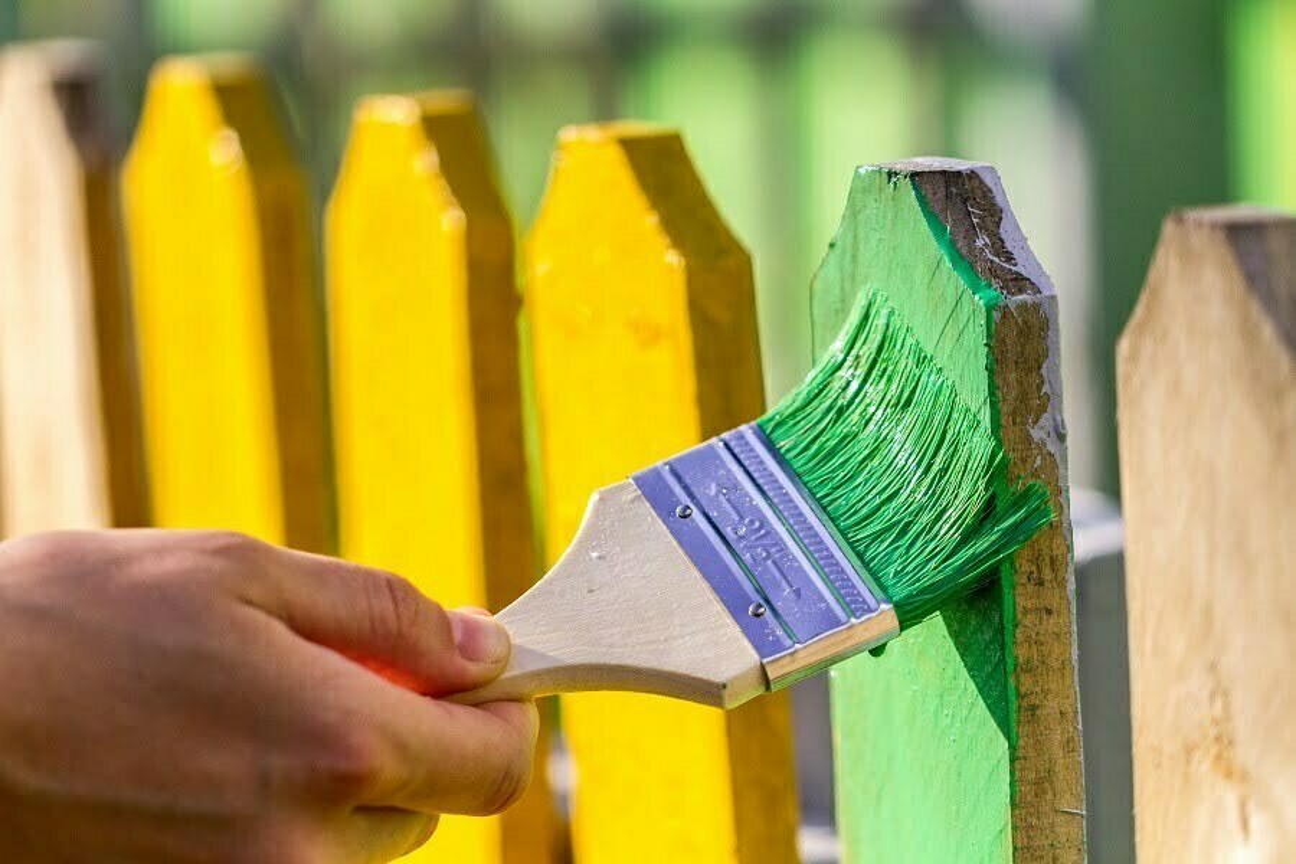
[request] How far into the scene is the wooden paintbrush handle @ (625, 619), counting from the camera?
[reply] 28.7 in
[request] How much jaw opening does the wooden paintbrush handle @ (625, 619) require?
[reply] 2.4 in
